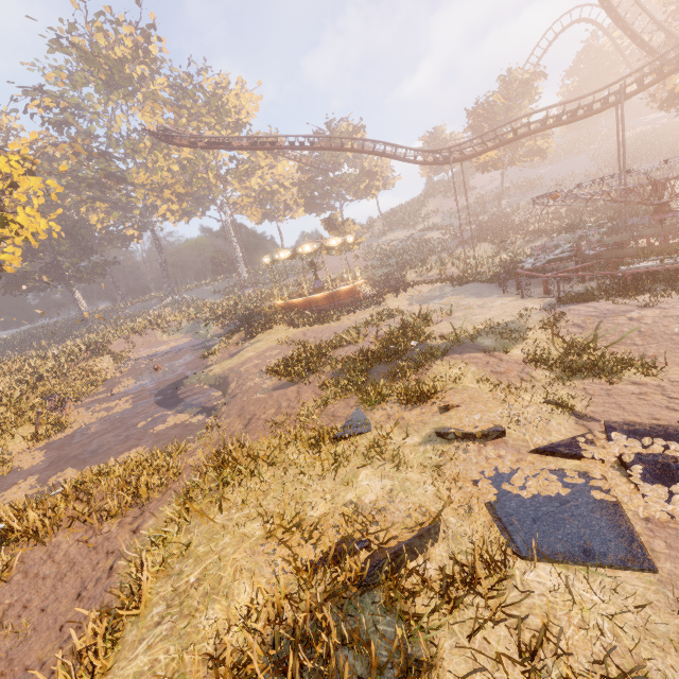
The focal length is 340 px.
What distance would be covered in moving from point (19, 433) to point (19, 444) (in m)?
0.86

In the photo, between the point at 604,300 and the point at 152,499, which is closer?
the point at 152,499

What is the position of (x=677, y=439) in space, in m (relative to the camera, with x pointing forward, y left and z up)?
(5.13, -5.11, -1.52)

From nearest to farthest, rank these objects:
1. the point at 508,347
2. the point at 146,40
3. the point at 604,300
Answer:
the point at 508,347 → the point at 604,300 → the point at 146,40

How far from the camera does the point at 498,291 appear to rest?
18172 mm

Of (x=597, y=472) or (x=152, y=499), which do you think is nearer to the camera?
(x=597, y=472)

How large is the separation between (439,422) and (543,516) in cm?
249

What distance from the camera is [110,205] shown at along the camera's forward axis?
58906mm

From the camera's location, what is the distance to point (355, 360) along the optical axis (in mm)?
11266

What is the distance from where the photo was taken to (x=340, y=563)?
3994 millimetres

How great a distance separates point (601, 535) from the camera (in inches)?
159

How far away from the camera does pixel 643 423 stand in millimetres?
5559

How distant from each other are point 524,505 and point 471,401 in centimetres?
277

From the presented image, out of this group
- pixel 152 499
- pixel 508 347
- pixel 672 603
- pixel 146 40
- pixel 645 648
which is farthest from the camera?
pixel 146 40

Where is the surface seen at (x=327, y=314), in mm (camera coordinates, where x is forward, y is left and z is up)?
(21109, 759, 1550)

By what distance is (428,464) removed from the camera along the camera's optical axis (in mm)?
5961

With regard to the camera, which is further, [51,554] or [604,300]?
[604,300]

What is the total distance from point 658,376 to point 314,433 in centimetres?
717

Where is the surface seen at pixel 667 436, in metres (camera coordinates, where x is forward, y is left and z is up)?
(5.22, -5.05, -1.49)

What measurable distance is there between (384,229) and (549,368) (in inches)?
2302

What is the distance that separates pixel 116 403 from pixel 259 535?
15252 mm

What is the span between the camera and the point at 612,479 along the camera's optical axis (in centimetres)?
477

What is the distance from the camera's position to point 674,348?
25.8ft
